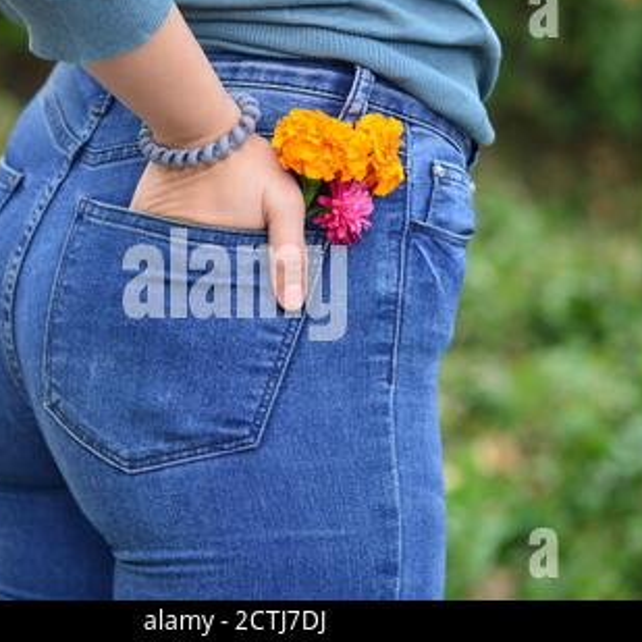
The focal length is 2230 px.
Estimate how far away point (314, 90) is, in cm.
138.6
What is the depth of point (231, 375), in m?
1.352
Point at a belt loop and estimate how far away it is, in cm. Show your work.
Location: (358, 94)
Opposite edges: (348, 119), (366, 67)
Size in the image = sqrt((366 - 348)**2 + (119 - 67)**2) = 55 px
Physical size ~ 3.4 cm
Depth = focal length * physical size / size in the image = 2230 * 3.4 / 55 = 137.9 cm
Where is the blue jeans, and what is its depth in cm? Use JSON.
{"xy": [200, 389], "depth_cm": 135.7}
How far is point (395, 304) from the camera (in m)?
1.365
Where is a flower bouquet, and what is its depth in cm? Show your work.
Location: (339, 167)
Opposite edges: (304, 109), (370, 225)
Size in the image = sqrt((370 - 304)**2 + (225 - 109)**2) = 133 px
Physical size ~ 8.2 cm
Depth = focal length * physical size / size in the image = 2230 * 8.2 / 133 = 137.5 cm
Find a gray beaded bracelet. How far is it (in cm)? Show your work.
Location: (208, 148)
Opposite edges: (148, 158), (258, 117)
Size in the image = sqrt((258 - 148)**2 + (158 - 117)**2) = 117 px
Physical size ~ 7.2 cm
Depth = focal length * physical size / size in the image = 2230 * 7.2 / 117 = 137.2 cm
